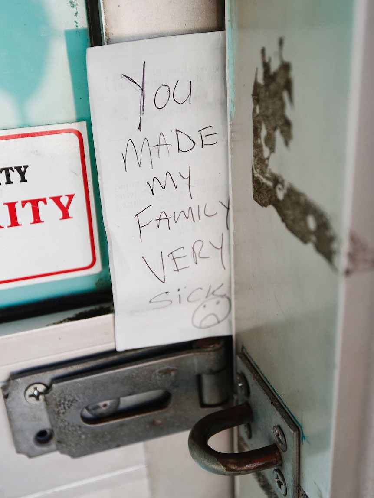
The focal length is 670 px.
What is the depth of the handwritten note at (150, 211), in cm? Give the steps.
Edge pixels: (154, 37), (182, 341)
Actual size ≈ 15.9 cm
Size in pixels = √((182 − 154)² + (341 − 37)²) = 305 px
Depth = focal length × actual size ÷ size in pixels = 670 × 15.9 ÷ 305 = 34.9 cm
